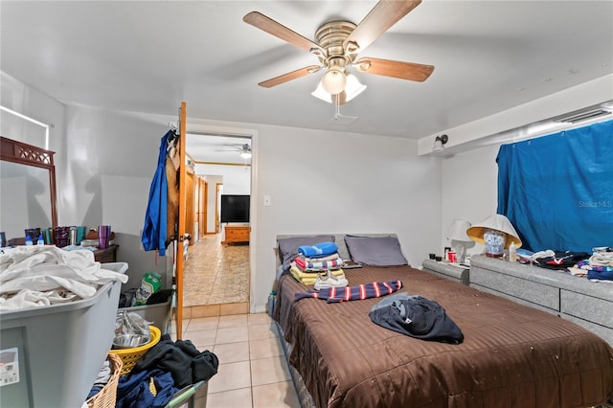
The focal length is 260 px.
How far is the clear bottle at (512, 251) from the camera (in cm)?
238.1
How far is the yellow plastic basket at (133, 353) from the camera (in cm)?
131.8
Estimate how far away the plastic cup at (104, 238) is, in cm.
257.6
